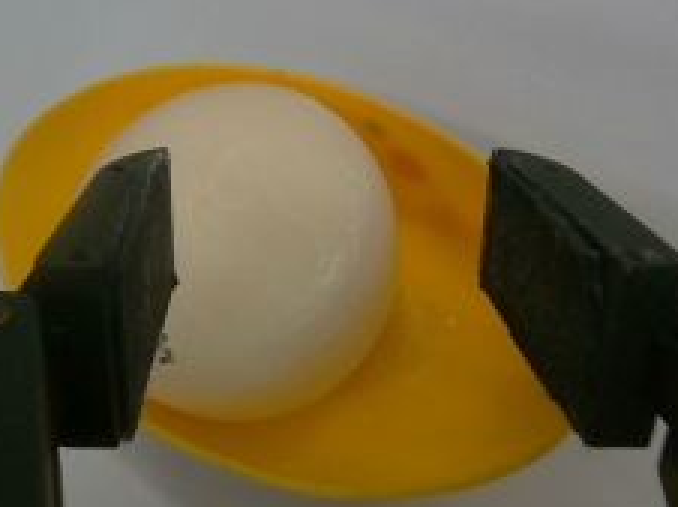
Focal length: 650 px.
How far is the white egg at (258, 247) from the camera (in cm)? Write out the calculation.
True span ≈ 6.8 cm
Edges: (222, 84), (294, 406)
Apparent span = √((294 - 222)² + (406 - 84)²) = 330 px
Depth = focal length × true span / apparent span = 650 × 6.8 / 330 = 13.4 cm
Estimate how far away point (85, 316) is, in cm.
6.9
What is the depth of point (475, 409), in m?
0.12
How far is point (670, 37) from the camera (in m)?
0.19
